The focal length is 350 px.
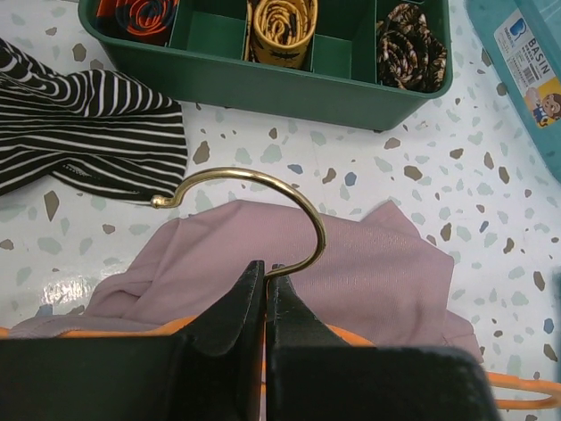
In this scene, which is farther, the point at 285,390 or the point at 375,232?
the point at 375,232

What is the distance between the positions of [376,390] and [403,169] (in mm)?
361

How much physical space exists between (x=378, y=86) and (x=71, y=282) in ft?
0.99

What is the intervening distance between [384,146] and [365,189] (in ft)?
0.18

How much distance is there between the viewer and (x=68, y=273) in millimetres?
290

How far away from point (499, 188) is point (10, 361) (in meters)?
0.44

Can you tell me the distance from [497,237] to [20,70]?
1.386ft

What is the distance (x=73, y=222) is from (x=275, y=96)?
208mm

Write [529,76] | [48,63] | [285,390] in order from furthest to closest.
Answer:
1. [529,76]
2. [48,63]
3. [285,390]

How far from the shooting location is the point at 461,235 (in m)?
0.36

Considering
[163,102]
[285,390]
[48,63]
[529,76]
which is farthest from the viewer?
[529,76]

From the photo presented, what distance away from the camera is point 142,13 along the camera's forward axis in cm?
31.8

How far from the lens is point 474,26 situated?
42.7cm

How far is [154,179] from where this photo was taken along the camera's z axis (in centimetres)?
31.5

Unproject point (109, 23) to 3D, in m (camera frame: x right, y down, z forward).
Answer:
(-0.140, -0.153, 0.285)

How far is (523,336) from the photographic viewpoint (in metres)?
0.34

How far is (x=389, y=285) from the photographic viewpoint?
0.979 feet

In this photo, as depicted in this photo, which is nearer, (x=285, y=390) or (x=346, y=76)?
(x=285, y=390)

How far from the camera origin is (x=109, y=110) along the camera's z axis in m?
0.26

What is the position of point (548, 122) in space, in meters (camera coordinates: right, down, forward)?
(0.289, -0.095, 0.365)

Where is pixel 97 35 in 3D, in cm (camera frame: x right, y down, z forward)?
(-13.4, -12.9, 25.7)

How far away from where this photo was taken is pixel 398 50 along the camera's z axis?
1.128 ft

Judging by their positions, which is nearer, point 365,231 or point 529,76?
point 365,231
